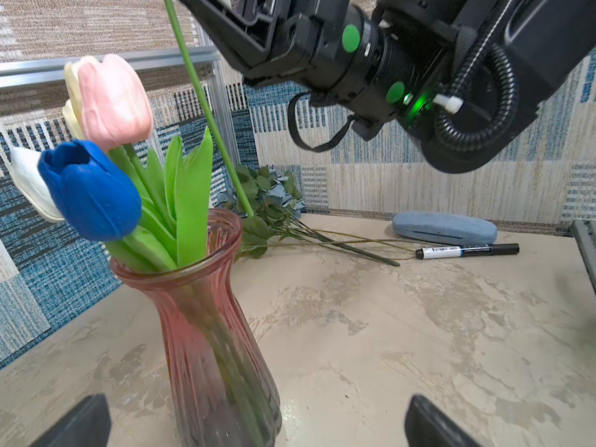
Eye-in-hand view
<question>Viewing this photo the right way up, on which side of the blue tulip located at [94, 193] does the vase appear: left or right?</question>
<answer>right</answer>
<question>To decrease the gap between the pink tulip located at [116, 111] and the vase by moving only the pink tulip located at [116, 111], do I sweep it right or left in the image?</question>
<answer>right</answer>
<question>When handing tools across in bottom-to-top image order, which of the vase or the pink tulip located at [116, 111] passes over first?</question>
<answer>the vase</answer>
